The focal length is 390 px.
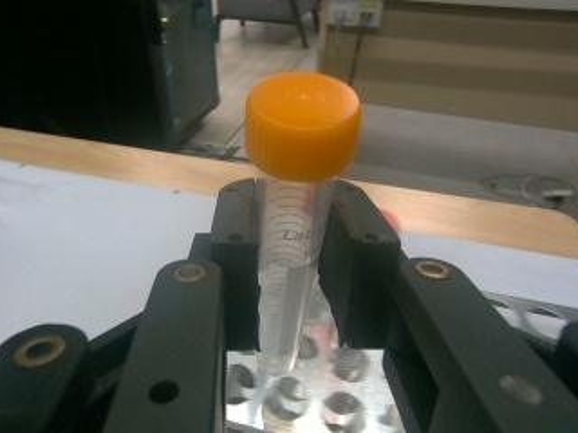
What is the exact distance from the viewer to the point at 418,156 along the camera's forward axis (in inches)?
72.68

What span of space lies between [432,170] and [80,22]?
4.747 feet

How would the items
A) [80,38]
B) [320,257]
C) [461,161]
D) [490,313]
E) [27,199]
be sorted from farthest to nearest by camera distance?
[461,161] > [80,38] > [27,199] > [320,257] > [490,313]

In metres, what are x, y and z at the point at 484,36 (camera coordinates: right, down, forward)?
(0.588, -0.542, 1.223)

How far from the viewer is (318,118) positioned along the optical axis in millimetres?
61

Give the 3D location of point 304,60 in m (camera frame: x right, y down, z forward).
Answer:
(0.109, -1.159, 2.924)

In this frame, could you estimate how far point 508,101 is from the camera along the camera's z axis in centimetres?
131.7

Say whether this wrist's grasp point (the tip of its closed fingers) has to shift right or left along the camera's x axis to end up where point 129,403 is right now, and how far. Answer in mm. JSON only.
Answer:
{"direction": "left", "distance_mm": 19}

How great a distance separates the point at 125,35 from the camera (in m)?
1.309

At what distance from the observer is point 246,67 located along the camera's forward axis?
276.6 centimetres

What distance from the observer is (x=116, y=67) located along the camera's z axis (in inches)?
53.64

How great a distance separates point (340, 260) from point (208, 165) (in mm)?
423

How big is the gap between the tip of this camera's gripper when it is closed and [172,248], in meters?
0.246

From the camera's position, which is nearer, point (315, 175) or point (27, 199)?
point (315, 175)

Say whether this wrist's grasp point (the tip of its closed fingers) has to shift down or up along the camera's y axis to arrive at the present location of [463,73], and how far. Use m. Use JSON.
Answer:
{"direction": "up", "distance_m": 0.467}

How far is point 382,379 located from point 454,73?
1341 millimetres

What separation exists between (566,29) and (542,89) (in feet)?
0.555

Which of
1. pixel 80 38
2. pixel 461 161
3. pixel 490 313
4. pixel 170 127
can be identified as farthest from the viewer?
pixel 461 161

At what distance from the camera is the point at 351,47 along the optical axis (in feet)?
4.384

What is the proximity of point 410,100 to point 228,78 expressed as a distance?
5.042 ft

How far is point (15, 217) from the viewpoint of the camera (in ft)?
1.181

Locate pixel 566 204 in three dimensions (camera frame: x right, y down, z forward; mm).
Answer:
(1057, -45, 1576)

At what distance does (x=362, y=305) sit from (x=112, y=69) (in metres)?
1.509

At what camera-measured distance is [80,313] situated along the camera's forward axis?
0.279 m

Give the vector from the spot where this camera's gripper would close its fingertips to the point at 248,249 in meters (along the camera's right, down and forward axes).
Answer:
(-0.008, 0.000, -0.038)

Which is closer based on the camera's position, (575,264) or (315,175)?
(315,175)

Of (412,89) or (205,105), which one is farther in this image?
(205,105)
